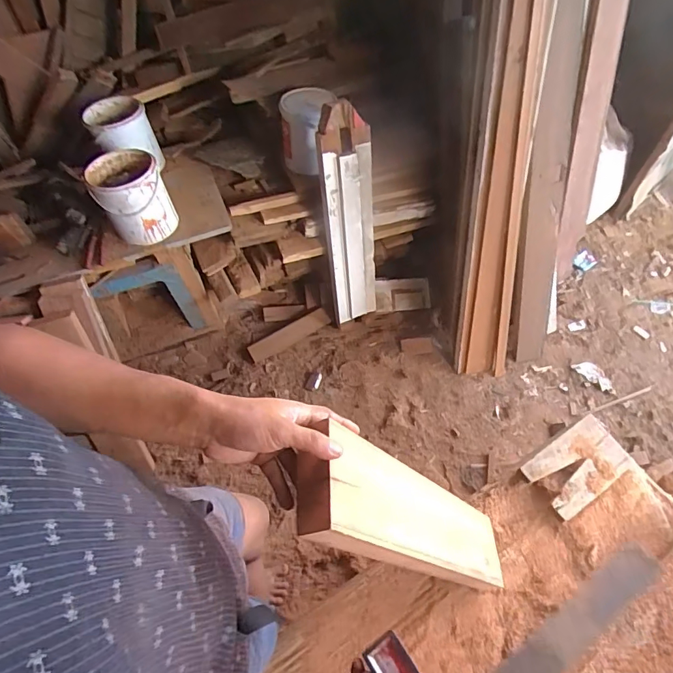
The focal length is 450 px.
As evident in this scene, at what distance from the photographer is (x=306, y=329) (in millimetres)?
1741

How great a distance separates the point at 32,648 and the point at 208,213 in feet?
4.50

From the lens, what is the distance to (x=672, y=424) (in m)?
1.56

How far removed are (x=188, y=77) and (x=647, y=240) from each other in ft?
6.73

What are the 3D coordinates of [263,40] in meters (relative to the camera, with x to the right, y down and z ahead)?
(-0.261, -1.061, 1.622)

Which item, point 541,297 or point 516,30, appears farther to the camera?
point 541,297

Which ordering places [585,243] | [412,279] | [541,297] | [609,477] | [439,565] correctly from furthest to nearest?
[585,243] > [412,279] > [541,297] > [609,477] > [439,565]

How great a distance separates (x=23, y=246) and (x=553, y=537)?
148.7 cm

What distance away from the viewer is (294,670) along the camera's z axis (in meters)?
0.69

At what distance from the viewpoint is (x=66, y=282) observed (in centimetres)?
121.4

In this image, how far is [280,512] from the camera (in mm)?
1411

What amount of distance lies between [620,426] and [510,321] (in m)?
0.51

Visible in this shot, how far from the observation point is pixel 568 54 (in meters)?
1.18

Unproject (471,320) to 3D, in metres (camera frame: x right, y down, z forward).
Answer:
(0.482, -0.057, 1.616)

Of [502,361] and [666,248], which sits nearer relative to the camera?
[502,361]

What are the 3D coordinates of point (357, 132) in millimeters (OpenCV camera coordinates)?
(56, -541, 1200)

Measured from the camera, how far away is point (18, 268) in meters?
1.27

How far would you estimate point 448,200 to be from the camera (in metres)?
1.55

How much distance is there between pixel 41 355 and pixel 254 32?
5.293 ft

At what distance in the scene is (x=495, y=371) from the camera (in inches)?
64.55

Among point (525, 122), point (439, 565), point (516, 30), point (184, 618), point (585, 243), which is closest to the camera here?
point (184, 618)

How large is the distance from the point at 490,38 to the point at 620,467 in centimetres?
101.6

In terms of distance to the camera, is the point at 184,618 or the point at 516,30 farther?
the point at 516,30
